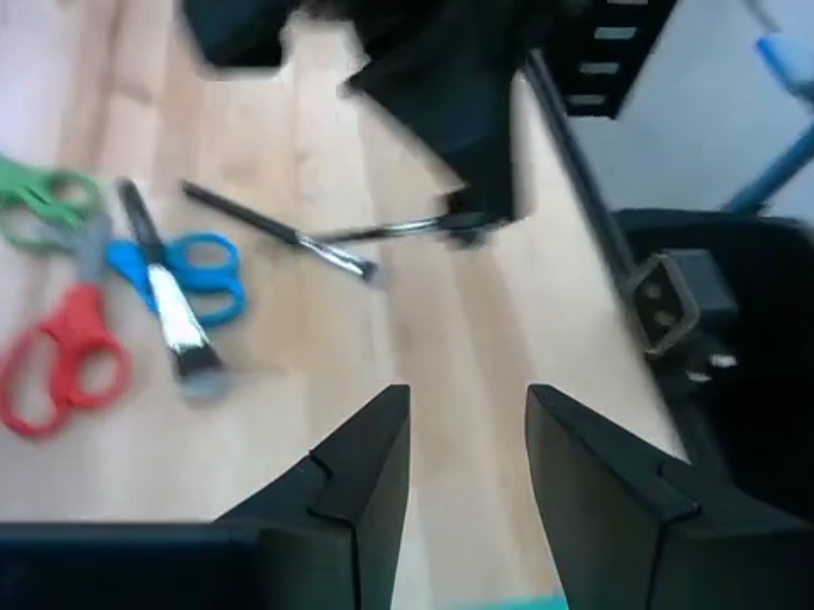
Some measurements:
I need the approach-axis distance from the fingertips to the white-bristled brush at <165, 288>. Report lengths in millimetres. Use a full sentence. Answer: The remaining forward travel before the fingers are even with the white-bristled brush at <165, 288> is 174mm.
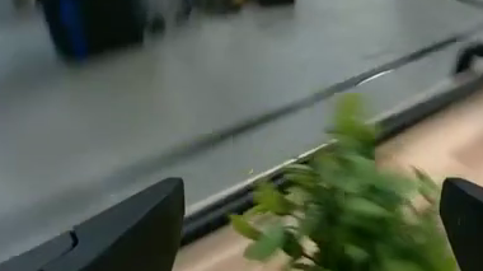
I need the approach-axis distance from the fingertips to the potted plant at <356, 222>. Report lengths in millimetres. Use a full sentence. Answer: The remaining forward travel before the fingers are even with the potted plant at <356, 222> is 93mm.
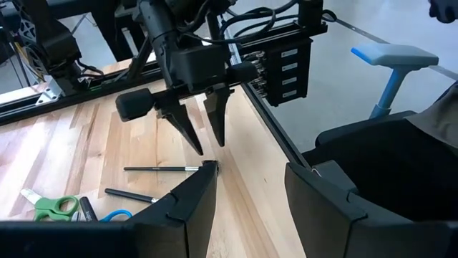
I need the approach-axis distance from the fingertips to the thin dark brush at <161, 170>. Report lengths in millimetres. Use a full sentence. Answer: The remaining forward travel before the fingers are even with the thin dark brush at <161, 170> is 210mm.
